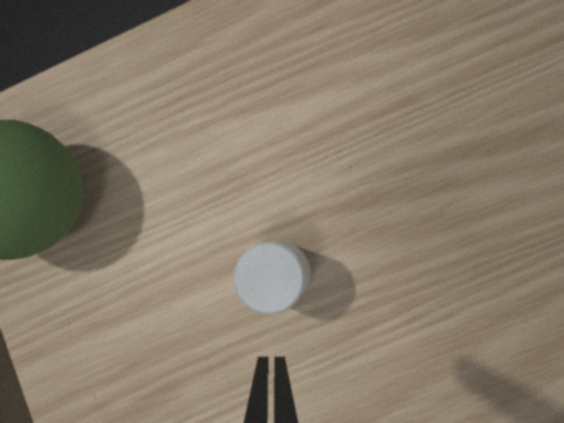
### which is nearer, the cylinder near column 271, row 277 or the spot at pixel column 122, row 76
the cylinder near column 271, row 277

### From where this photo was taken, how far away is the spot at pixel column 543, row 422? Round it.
0.23m

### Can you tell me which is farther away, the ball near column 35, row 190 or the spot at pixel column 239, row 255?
the spot at pixel column 239, row 255

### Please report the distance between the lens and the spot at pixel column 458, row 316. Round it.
0.24m

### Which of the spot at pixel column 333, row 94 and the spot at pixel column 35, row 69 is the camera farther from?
the spot at pixel column 35, row 69

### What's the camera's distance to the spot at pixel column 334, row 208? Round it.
0.25m

